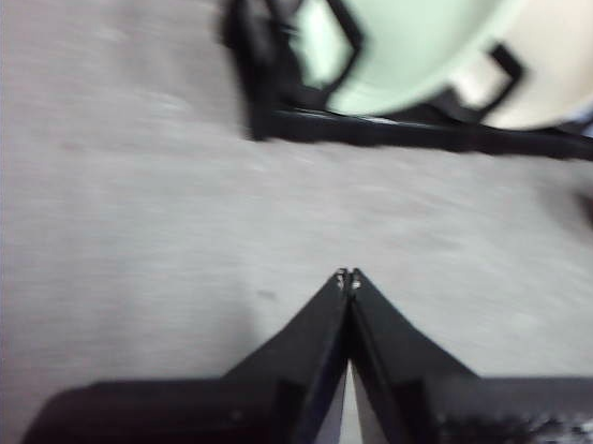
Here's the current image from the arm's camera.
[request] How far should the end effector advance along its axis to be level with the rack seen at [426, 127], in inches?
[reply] approx. 10.0in
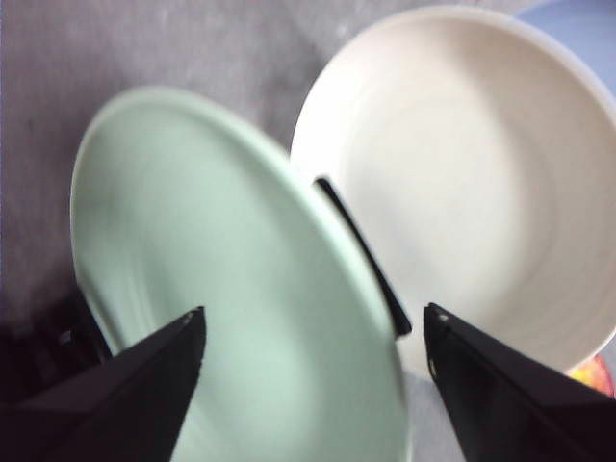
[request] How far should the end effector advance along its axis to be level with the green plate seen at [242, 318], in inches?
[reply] approx. 2.3in
